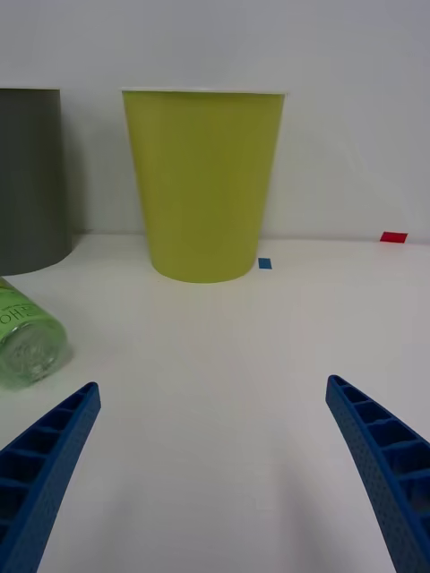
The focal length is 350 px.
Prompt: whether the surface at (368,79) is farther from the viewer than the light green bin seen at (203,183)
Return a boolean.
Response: True

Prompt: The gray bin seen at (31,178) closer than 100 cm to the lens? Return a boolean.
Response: True

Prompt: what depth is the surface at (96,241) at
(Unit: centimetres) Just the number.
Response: 59.7

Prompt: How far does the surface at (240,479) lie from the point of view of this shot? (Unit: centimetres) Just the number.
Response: 23.5

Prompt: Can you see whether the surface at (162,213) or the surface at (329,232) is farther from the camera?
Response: surface at (329,232)

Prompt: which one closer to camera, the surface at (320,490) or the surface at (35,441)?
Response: surface at (35,441)

